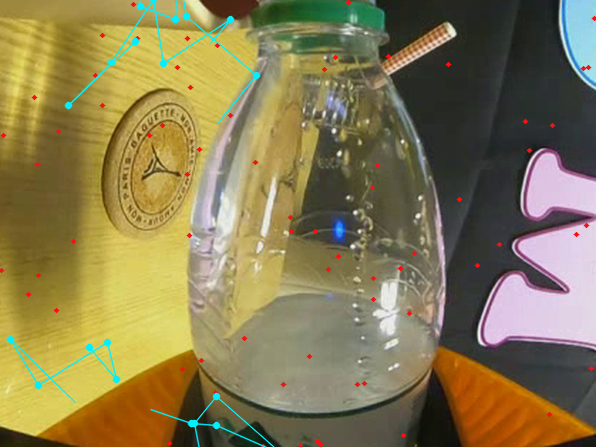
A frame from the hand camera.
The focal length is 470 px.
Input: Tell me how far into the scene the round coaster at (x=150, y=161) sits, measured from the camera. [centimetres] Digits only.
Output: 27.7
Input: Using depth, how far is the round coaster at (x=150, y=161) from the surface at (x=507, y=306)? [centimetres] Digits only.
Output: 63.6
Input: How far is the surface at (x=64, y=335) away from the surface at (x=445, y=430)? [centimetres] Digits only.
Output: 21.2
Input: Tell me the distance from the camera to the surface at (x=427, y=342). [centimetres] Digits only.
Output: 10.6
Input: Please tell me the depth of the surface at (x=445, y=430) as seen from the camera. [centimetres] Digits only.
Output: 9.9
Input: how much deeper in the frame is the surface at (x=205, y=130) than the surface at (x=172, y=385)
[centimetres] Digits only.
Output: 21.3
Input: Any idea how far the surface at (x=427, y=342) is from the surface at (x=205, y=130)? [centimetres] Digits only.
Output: 27.4
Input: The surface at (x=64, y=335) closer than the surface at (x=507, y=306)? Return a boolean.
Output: True
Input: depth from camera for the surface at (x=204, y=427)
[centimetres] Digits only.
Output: 11.4
